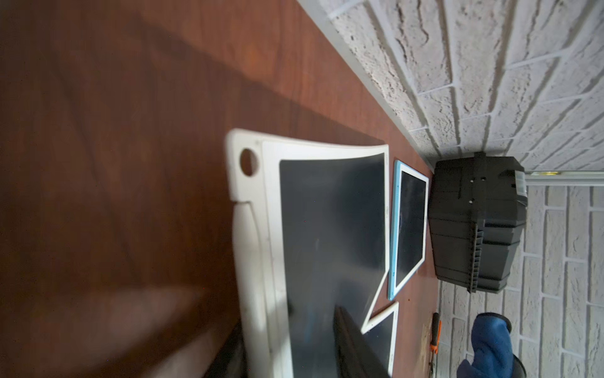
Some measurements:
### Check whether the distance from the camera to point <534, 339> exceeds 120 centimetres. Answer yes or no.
No

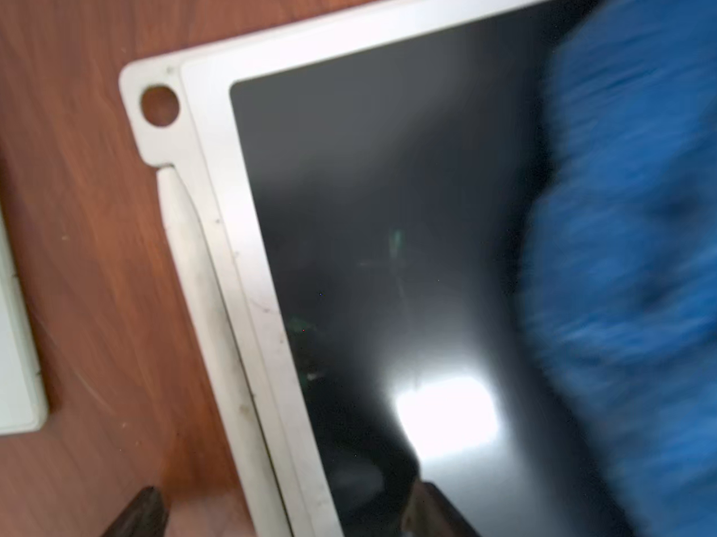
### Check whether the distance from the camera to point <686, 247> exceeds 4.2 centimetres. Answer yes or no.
Yes

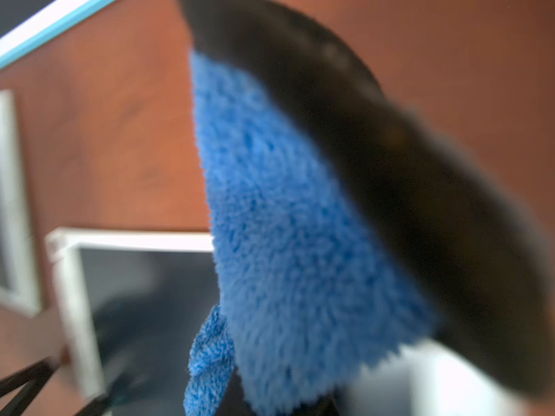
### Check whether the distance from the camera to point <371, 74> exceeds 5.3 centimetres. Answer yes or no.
Yes

